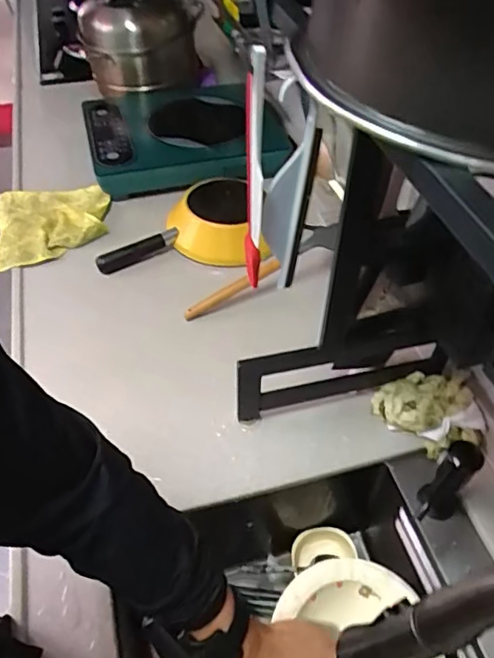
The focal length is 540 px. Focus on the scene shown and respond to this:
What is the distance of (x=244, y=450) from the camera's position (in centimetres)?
68.4

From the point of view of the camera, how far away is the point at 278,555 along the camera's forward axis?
0.800m

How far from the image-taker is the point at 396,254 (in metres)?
0.572

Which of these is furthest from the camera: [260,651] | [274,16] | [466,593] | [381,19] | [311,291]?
[311,291]

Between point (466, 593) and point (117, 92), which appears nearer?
point (466, 593)

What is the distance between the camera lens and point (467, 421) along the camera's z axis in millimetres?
677

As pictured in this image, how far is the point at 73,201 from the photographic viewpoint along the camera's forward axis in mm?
1053

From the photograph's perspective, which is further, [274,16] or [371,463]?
[371,463]

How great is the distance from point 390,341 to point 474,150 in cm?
50.6

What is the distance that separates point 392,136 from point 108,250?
2.550 feet

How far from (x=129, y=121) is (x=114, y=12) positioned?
219 millimetres

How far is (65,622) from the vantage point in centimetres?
57.1

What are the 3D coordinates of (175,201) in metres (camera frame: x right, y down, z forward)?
(-0.143, -0.255, 1.089)

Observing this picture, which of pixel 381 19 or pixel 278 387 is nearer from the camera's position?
pixel 381 19

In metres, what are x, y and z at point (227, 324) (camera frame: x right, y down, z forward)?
(-0.030, -0.007, 0.845)

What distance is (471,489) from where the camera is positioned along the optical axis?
0.660m

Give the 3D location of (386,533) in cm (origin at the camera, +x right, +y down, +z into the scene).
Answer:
(21.8, 31.9, 83.5)

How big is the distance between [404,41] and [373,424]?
0.552 meters

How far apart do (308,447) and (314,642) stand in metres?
0.246

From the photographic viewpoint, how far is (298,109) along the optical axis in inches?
43.96

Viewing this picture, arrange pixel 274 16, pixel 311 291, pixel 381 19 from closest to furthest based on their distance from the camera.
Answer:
pixel 381 19
pixel 274 16
pixel 311 291

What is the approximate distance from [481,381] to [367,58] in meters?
0.536

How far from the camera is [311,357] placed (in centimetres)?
67.0
